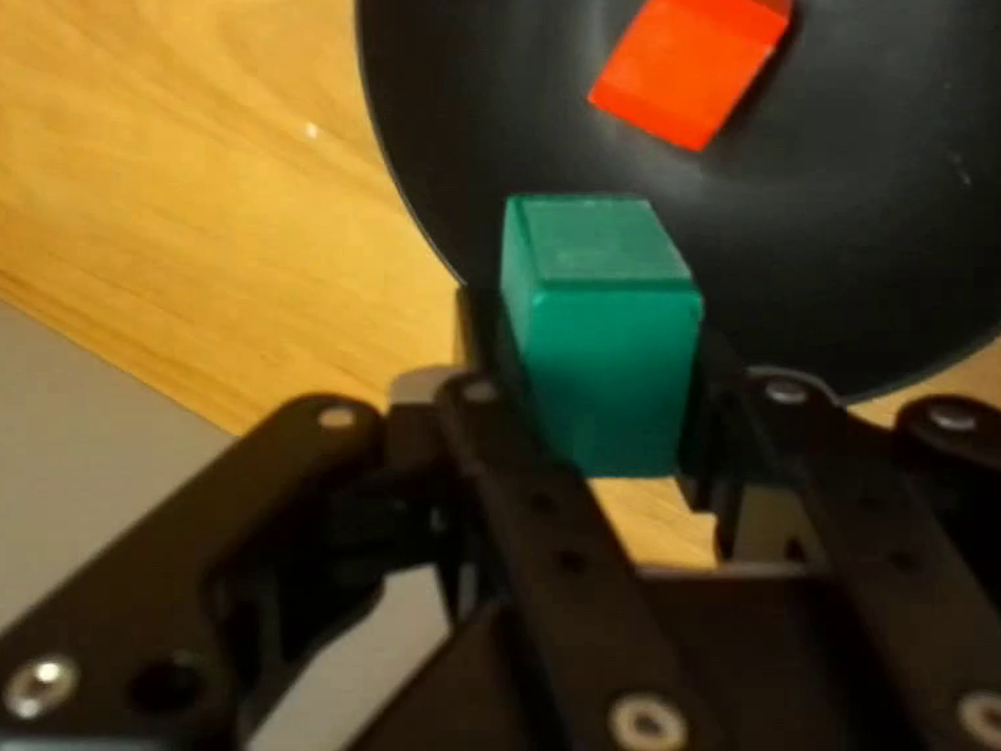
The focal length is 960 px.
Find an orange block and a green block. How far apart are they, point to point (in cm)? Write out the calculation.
Orange block: pixel (689, 55), depth ≈ 24.2 cm
Green block: pixel (616, 371), depth ≈ 14.0 cm
Difference across the image ≈ 8.0 cm
Depth difference = 24.2 - 14.0 = 10.2 cm
Total distance = sqrt(difference across the image^2 + depth difference^2) = sqrt(8.0^2 + 10.2^2) = 13.0 cm
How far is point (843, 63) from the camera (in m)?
0.252
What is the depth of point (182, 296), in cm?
47.1
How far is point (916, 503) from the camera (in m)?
0.097
